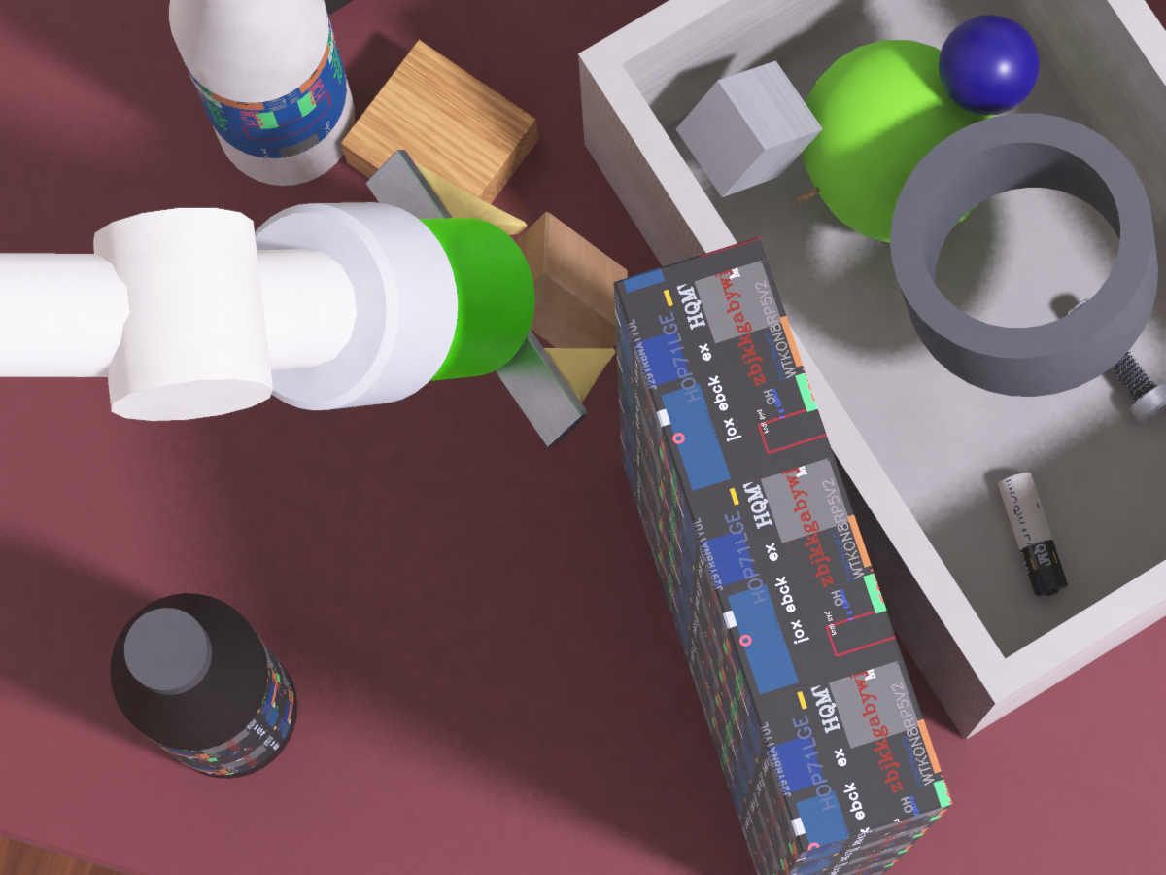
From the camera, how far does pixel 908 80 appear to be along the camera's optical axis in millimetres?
1289

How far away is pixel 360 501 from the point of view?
134.4cm

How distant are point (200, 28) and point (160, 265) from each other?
0.210m

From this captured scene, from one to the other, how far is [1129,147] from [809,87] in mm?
139

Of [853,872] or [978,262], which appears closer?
[853,872]

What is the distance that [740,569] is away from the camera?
3.398ft

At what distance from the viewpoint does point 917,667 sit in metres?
1.325

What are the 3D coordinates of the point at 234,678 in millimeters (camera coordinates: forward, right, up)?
(1190, -129, -89)

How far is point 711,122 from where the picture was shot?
1.295 metres

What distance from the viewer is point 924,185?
49.03 inches

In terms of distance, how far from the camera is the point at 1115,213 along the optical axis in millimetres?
1244

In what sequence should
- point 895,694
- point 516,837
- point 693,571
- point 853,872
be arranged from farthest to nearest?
point 516,837 → point 853,872 → point 693,571 → point 895,694

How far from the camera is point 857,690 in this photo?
102.7 centimetres

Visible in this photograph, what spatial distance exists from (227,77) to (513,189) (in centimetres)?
17.6

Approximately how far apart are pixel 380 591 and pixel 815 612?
13.50 inches

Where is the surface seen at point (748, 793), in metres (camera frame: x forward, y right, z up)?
(1.194, 0.062, -0.133)

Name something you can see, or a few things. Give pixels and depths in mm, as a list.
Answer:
- ball [988,64]: 1259 mm

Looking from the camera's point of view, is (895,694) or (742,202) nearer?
(895,694)
